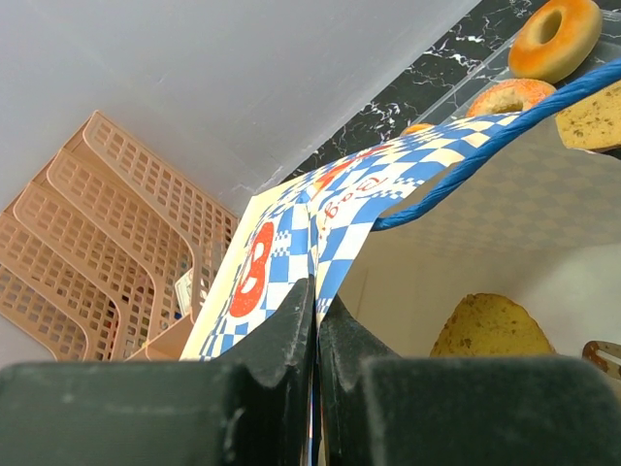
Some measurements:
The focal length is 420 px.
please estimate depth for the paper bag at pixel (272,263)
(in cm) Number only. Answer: 17.1
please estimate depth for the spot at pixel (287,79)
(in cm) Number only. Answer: 64.8
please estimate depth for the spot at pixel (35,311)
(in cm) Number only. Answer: 68.2
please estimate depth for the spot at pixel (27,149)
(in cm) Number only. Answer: 62.8
